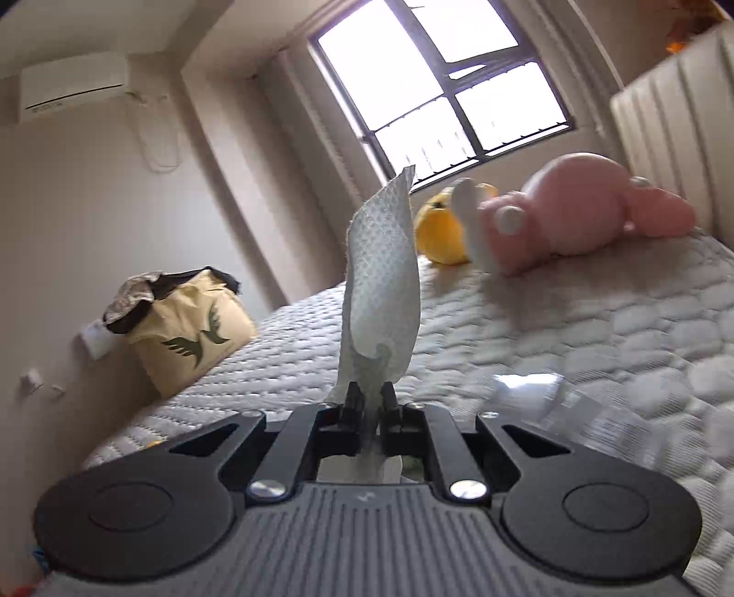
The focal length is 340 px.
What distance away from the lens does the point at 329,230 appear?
8.148 ft

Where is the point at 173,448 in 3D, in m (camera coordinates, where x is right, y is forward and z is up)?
(-0.045, 0.065, -0.032)

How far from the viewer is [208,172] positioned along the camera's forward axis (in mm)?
1851

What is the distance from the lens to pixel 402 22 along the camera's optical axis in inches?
62.50

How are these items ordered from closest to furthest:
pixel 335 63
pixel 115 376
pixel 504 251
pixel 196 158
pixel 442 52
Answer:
pixel 504 251 → pixel 115 376 → pixel 442 52 → pixel 196 158 → pixel 335 63

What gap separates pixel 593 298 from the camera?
1.407 feet

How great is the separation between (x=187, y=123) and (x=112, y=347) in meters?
1.490

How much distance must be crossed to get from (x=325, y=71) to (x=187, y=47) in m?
1.036

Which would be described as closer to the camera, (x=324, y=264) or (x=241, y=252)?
(x=241, y=252)

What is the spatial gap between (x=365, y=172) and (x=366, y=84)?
2.205 feet

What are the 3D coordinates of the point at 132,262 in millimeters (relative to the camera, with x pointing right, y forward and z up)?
(-1183, 1424, 236)

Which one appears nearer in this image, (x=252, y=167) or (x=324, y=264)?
(x=252, y=167)

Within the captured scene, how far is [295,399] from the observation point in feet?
2.094

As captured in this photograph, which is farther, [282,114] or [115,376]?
[282,114]

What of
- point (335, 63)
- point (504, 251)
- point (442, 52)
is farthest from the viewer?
point (335, 63)

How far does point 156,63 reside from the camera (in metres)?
1.573

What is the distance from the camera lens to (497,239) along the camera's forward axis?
0.620 meters

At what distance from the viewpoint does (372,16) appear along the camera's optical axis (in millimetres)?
1744

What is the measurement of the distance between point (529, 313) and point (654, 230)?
316 mm

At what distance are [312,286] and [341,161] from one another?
91.2 cm

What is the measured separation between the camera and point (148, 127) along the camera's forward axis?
154.3 cm

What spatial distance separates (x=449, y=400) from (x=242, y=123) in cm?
243.6

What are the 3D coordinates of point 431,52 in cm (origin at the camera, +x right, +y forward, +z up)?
(38.4, 156.2, 151.3)
